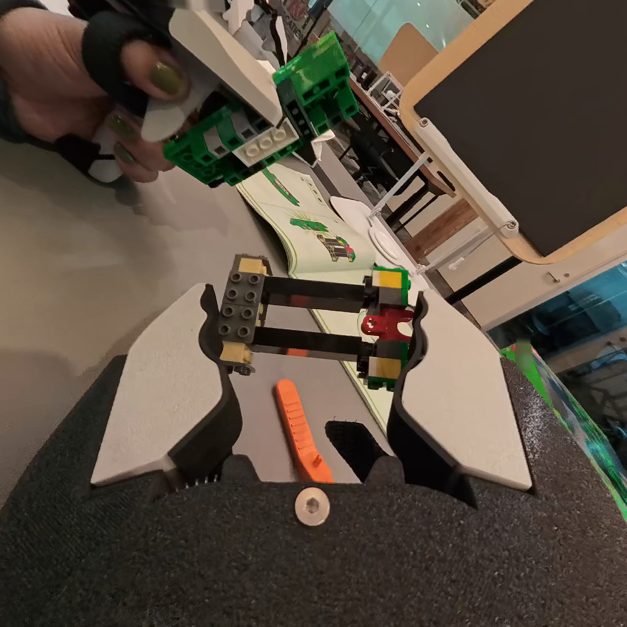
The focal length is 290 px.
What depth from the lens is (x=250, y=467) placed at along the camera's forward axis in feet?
0.194

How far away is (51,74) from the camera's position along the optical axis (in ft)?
0.464

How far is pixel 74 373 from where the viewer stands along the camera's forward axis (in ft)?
0.428

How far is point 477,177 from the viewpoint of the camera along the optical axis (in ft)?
1.306

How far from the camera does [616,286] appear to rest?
2844 millimetres

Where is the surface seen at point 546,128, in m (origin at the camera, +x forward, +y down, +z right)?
(0.370, -0.242, 0.303)

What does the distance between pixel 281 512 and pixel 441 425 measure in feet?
0.130

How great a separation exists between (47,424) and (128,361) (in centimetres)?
6.9

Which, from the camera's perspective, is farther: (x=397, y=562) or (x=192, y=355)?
(x=192, y=355)

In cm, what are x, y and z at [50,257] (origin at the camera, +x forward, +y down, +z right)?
(15.0, -2.9, -13.6)

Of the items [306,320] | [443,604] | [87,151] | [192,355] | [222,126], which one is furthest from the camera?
[306,320]

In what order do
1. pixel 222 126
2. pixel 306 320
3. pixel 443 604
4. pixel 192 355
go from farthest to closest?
pixel 306 320 → pixel 222 126 → pixel 192 355 → pixel 443 604

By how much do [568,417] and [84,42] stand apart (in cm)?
54.7

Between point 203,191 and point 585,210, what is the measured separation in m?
0.456

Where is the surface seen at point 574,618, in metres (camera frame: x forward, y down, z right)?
(0.040, 0.041, 0.036)

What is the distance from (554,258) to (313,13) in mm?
3818

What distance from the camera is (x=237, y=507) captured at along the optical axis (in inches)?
1.98

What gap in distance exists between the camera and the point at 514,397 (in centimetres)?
7.4

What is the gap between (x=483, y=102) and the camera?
1.288ft

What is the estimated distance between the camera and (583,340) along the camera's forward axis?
10.043 feet

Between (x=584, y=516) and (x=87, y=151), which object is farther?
(x=87, y=151)

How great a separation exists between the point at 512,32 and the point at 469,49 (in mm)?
52

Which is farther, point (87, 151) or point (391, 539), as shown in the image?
point (87, 151)
